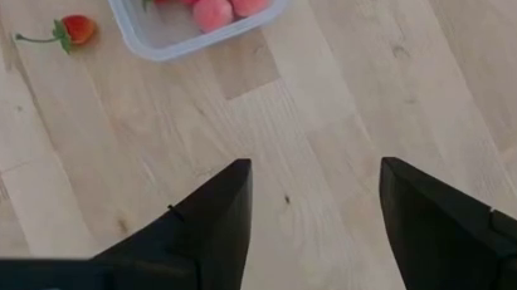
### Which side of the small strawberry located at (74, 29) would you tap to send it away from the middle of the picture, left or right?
right

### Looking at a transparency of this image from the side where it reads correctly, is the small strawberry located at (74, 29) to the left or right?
left

